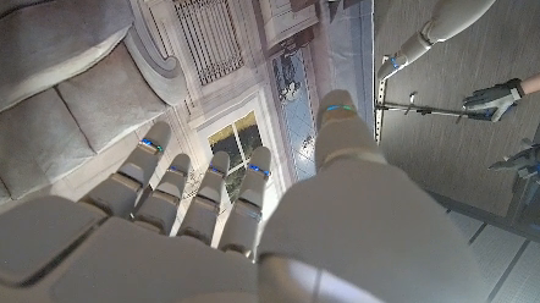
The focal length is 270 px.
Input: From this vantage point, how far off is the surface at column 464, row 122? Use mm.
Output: I'd say 1910 millimeters.
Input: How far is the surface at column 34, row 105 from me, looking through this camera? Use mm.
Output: The surface at column 34, row 105 sits about 469 millimeters away.
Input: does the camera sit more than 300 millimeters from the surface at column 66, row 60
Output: Yes
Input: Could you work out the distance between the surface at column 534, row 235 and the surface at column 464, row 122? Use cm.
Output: The distance is about 68.5 centimeters.
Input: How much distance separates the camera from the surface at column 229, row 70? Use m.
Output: Estimated at 0.737 meters.
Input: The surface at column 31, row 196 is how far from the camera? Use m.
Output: Around 0.498 meters.
